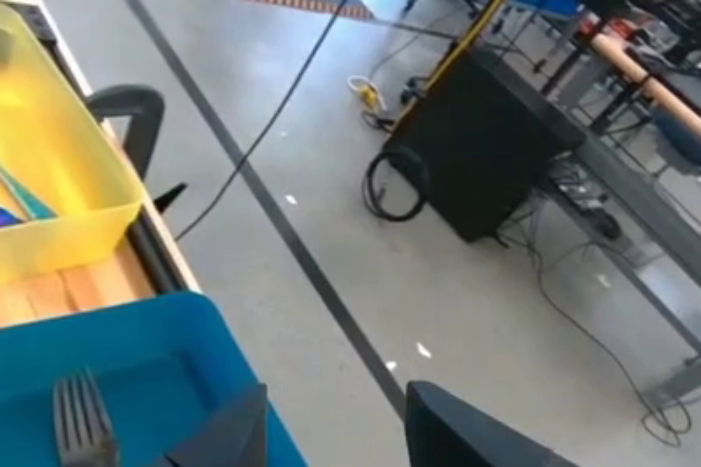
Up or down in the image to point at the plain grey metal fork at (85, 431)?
down
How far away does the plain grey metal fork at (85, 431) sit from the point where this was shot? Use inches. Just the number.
14.2
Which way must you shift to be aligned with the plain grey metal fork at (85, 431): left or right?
left
